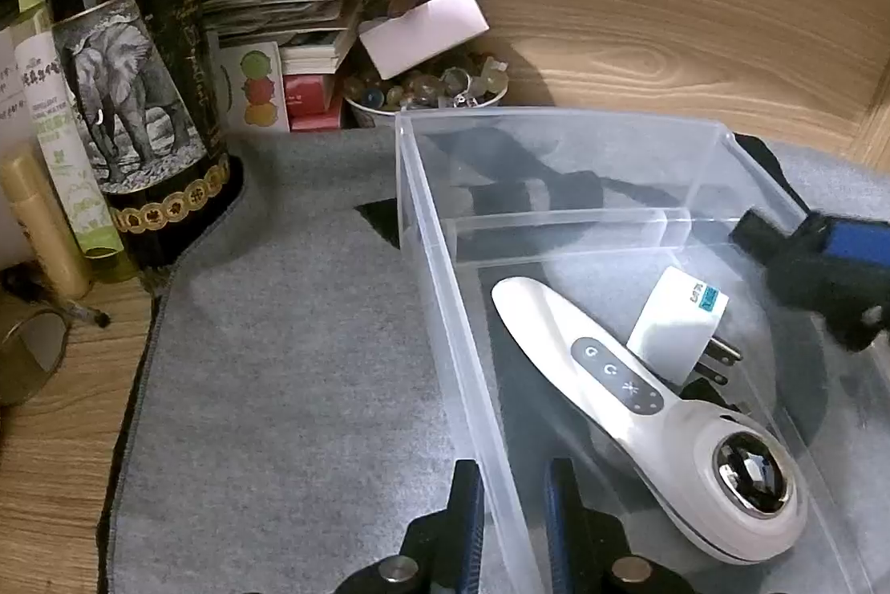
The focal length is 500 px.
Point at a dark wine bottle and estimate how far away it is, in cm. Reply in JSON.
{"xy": [130, 73], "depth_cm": 12.2}
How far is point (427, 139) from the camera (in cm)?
18.8
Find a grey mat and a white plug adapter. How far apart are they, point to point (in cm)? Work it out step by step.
Grey mat: at (290, 377), depth ≈ 18.6 cm
White plug adapter: at (680, 326), depth ≈ 18.0 cm
Difference across the image ≈ 15.5 cm
Depth difference = 18.6 - 18.0 = 0.6 cm
Straight-line distance = sqrt(difference across the image^2 + depth difference^2) = sqrt(15.5^2 + 0.6^2) = 15.5 cm
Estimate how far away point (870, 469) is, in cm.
18.9
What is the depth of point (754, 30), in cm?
32.7
